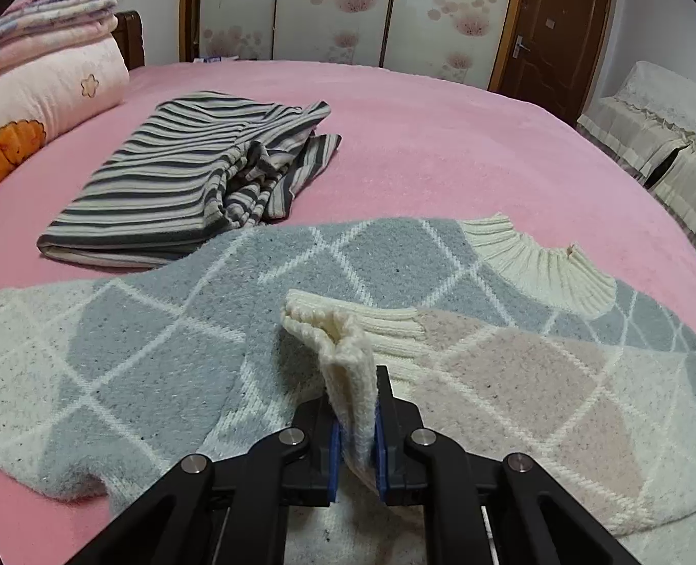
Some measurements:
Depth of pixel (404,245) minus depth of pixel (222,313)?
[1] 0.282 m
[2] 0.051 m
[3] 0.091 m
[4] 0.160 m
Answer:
2
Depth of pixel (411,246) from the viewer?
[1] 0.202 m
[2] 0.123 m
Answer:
1
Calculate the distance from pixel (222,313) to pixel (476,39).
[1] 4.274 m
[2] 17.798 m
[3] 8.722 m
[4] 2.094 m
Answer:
4
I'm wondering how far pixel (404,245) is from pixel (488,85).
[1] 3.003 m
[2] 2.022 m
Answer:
2
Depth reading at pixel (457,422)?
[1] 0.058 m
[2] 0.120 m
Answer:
2
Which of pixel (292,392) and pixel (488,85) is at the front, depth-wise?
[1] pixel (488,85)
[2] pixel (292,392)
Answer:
2
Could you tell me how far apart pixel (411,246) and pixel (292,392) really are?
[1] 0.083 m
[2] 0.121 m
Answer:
2
